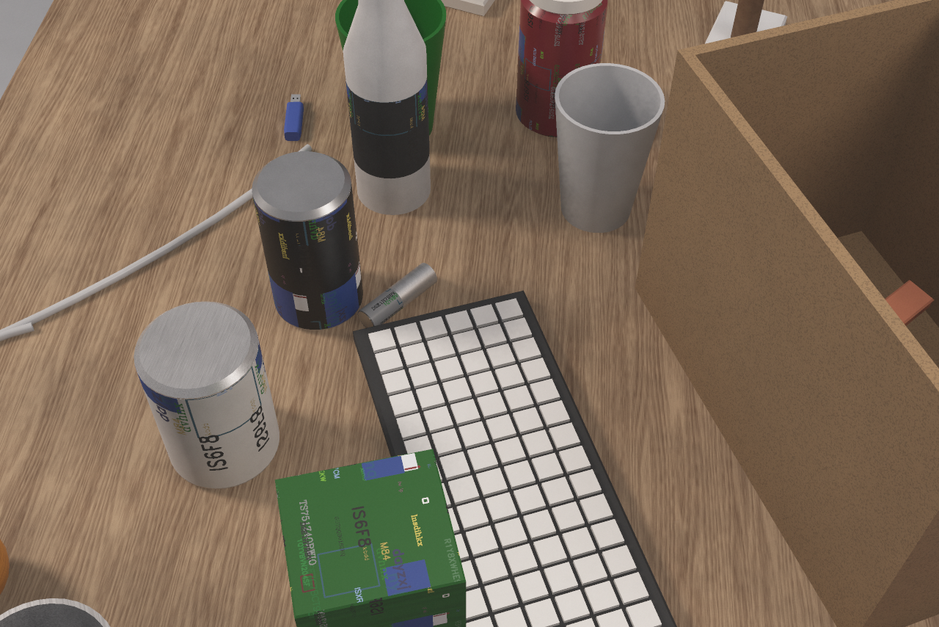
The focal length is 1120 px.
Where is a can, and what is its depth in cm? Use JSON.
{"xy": [309, 238], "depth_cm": 74.0}
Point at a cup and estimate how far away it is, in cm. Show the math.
Location: (604, 156)
Endpoints: (607, 63), (616, 228)
Span in pixels = √((616 - 607)² + (228 - 63)²) = 165 px
Physical span ≈ 12.7 cm
Distance from the camera = focal length × physical span / span in pixels = 1120 × 12.7 / 165 = 86.2 cm
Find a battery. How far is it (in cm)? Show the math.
Location: (397, 296)
Endpoints: (362, 323), (433, 270)
Span in pixels = √((433 - 362)² + (323 - 270)²) = 89 px
Physical span ≈ 6.8 cm
Distance from the camera = focal length × physical span / span in pixels = 1120 × 6.8 / 89 = 85.6 cm
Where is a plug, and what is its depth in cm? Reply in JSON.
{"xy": [293, 118], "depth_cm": 95.2}
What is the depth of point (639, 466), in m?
0.75
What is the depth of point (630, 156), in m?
0.81
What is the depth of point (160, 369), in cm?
65.9
